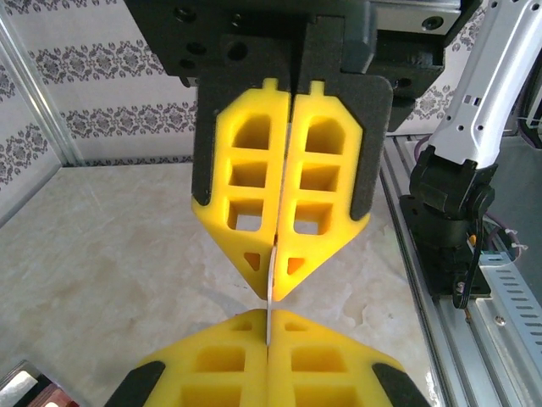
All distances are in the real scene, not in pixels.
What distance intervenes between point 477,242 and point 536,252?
12.8 centimetres

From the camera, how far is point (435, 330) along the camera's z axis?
1.244ft

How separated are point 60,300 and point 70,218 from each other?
0.200m

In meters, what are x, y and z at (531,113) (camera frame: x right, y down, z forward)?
(0.470, -0.164, 0.582)

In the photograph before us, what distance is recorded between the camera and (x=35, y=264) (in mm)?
535

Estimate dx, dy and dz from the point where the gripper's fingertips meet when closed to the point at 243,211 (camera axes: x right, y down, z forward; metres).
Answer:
(-0.008, -0.033, 0.011)

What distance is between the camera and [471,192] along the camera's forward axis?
370 millimetres

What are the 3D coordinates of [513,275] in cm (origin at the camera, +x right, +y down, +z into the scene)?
(32.0, 8.9, 42.4)

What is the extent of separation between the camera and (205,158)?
9.6 centimetres

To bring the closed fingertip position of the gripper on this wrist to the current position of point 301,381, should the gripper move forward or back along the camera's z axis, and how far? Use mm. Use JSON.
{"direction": "back", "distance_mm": 35}

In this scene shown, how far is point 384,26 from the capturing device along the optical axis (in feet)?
0.342

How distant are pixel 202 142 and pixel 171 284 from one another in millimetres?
417

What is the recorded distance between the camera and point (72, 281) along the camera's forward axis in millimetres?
497

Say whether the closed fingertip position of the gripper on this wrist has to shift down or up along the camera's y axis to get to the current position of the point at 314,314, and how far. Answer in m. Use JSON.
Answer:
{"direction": "down", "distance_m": 0.099}

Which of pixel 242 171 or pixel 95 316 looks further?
pixel 95 316

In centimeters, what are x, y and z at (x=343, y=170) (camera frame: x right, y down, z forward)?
(2.2, -1.0, 9.3)

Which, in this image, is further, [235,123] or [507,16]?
[507,16]

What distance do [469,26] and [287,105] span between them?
65.9cm

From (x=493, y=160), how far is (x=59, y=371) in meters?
0.552

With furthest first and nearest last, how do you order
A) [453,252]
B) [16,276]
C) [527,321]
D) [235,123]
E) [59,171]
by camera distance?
1. [59,171]
2. [16,276]
3. [453,252]
4. [527,321]
5. [235,123]

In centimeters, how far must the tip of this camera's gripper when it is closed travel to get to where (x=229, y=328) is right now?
1.8

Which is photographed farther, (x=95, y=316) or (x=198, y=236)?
(x=198, y=236)

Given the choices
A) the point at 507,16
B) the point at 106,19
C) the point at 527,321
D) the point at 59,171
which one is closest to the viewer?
the point at 507,16

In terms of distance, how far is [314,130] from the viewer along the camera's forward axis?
9.7 centimetres

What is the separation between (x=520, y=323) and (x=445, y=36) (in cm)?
40.1

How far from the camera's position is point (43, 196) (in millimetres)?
692

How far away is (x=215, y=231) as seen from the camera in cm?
9.9
